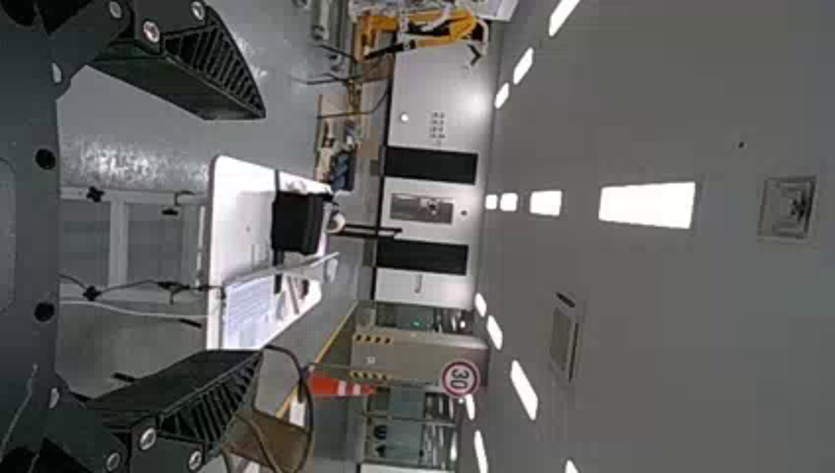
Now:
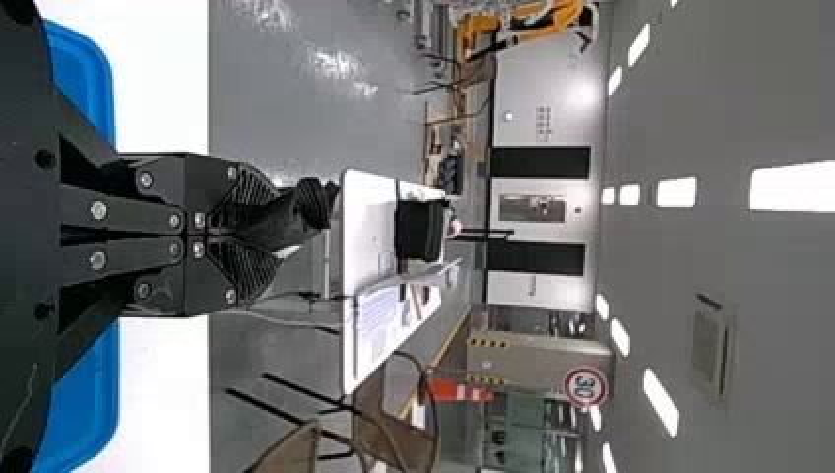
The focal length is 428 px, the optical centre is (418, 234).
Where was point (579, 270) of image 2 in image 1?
[462, 270]
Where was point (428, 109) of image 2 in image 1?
[322, 101]
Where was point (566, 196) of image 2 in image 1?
[453, 199]
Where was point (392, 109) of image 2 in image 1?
[283, 97]
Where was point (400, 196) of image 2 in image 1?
[280, 187]
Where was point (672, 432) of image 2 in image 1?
[532, 416]
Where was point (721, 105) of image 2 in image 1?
[583, 128]
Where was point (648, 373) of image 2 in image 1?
[516, 365]
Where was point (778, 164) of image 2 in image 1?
[624, 183]
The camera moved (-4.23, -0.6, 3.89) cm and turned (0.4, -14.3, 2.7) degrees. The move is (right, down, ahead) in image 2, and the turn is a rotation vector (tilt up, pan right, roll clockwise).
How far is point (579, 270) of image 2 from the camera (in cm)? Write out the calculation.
Same point in image 1: (462, 270)
Lens distortion: small
Without the rotation = (462, 270) rotated by (-0.4, 14.3, -2.7) degrees = (577, 270)
Parallax in x = 577 − 579 = -2 px, too small to triangulate
Depth by eye ≈ 950.1 cm
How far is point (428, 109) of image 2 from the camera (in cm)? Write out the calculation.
Same point in image 1: (322, 101)
Lens distortion: small
Without the rotation = (322, 101) rotated by (-0.4, 14.3, -2.7) degrees = (425, 110)
Parallax in x = 425 − 428 = -3 px, too small to triangulate
Depth by eye ≈ 460.2 cm
